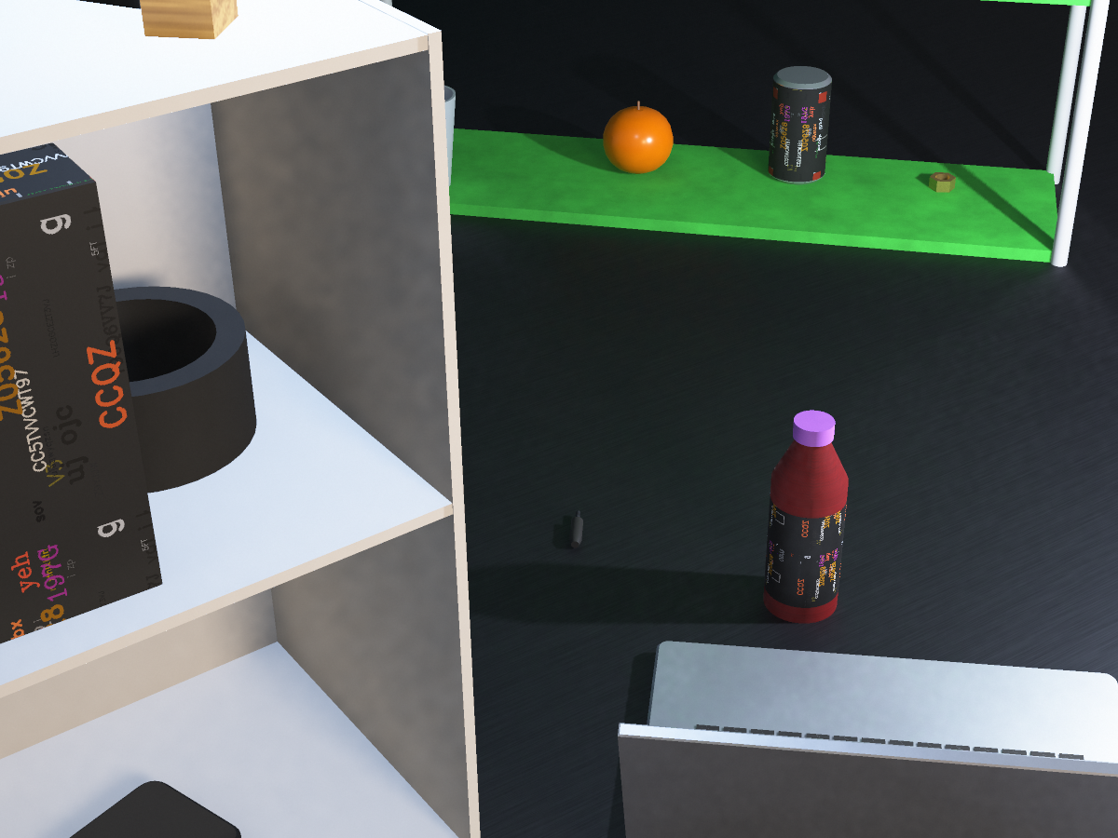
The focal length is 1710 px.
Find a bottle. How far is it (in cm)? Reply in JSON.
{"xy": [806, 523], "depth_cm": 125.8}
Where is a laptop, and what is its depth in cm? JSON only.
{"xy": [865, 776], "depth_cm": 92.3}
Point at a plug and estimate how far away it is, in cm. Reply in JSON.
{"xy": [576, 530], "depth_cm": 139.7}
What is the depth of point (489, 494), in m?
1.460
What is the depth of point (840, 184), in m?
1.971
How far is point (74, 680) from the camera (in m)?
0.891
